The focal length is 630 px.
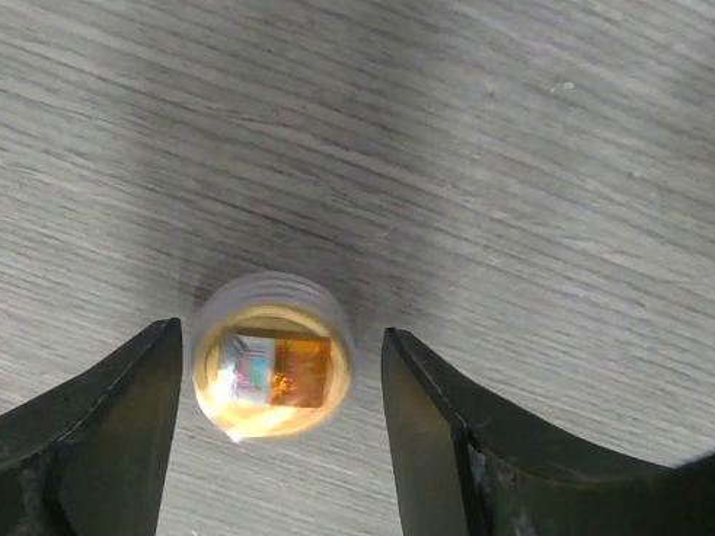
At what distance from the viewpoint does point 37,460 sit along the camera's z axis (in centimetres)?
6.7

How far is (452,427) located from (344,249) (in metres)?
0.068

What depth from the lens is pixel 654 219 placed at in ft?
0.497

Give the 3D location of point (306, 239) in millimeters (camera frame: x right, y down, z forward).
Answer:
(-12, -7, 149)

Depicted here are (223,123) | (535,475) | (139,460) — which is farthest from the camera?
(223,123)

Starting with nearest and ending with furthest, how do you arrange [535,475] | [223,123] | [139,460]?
[535,475] < [139,460] < [223,123]

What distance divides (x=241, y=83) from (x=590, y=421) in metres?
0.125

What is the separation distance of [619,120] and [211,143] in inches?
3.48

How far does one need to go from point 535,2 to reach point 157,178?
8.8cm

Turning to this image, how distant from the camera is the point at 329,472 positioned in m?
0.178

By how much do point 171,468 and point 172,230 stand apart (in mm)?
73

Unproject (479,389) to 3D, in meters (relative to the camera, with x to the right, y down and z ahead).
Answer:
(0.020, 0.020, 0.106)

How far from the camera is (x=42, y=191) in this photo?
0.458 feet

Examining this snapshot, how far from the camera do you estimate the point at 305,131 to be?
13.8cm

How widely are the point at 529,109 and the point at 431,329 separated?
5.7 centimetres

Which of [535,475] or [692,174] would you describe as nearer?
[535,475]

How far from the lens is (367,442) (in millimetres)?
174

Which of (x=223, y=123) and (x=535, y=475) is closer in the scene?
(x=535, y=475)

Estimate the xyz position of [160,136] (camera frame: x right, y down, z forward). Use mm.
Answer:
(-44, -29, 137)

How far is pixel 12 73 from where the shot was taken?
0.129 m

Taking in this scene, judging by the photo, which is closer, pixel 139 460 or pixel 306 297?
pixel 139 460

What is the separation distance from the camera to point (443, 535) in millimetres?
93

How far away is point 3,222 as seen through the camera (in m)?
0.142
